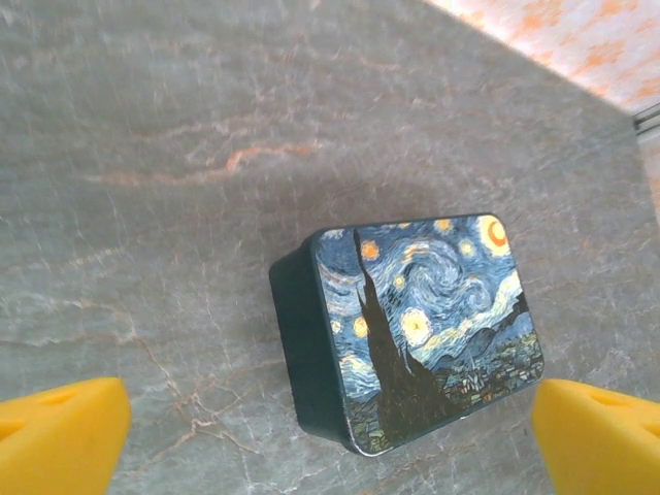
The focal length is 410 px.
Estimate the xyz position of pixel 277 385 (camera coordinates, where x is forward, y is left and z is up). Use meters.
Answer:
(0.276, 0.032, -0.093)

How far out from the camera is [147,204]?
26.7 cm

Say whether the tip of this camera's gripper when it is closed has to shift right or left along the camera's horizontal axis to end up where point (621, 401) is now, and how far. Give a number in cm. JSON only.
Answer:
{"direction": "right", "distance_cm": 5.6}

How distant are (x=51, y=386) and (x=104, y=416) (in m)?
0.172

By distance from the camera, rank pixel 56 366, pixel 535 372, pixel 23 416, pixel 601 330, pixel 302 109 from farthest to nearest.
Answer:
pixel 601 330 → pixel 302 109 → pixel 535 372 → pixel 56 366 → pixel 23 416

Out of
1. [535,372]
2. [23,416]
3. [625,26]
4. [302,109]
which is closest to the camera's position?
[23,416]

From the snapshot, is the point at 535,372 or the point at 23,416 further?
the point at 535,372

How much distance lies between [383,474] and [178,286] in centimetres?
20.0

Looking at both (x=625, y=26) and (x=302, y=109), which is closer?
(x=302, y=109)

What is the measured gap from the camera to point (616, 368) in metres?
0.465

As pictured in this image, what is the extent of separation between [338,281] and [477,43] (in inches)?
17.00

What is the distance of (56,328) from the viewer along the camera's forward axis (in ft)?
0.741

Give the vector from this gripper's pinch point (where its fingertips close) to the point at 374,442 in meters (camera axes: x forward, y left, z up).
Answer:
(0.124, -0.026, -0.070)

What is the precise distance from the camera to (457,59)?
0.477 meters

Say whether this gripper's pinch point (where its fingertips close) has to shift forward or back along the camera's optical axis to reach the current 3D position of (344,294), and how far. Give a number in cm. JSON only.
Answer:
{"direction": "forward", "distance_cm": 13.8}

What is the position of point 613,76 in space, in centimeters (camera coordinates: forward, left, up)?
(63.7, -45.7, 27.2)

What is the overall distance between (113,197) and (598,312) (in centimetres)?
52.2

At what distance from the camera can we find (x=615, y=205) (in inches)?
22.24

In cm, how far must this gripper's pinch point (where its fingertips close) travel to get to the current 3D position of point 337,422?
14.2

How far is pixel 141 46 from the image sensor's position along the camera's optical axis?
0.963ft

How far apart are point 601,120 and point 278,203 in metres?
0.575

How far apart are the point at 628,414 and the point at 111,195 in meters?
0.274

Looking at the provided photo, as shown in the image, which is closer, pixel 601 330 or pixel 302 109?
pixel 302 109

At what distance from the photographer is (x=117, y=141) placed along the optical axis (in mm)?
268

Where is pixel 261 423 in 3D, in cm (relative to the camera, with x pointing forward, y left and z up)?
(26.5, 4.2, -11.5)

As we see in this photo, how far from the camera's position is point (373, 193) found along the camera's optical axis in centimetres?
36.1

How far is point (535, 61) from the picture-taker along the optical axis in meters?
0.567
